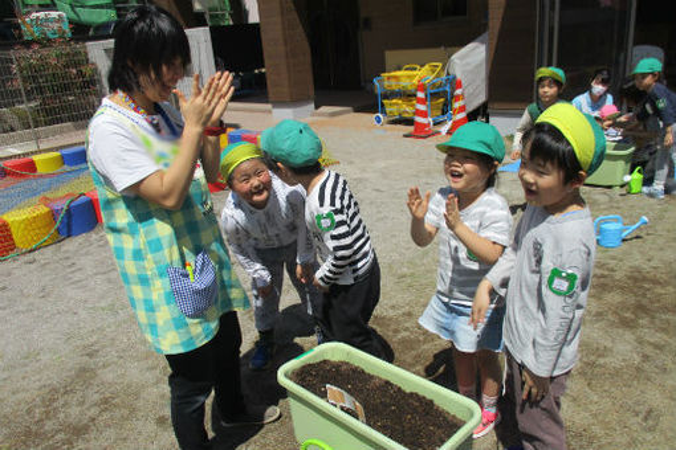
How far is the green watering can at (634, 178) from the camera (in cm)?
523.8
